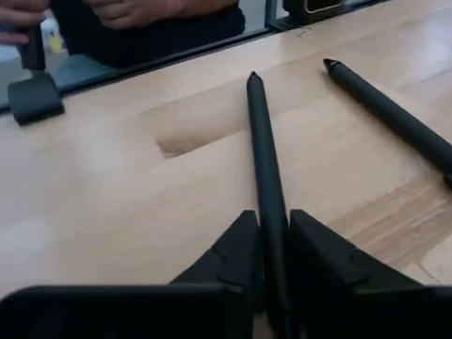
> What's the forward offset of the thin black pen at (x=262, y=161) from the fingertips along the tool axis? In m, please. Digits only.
0.026
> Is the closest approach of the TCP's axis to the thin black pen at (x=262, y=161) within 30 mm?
Yes.
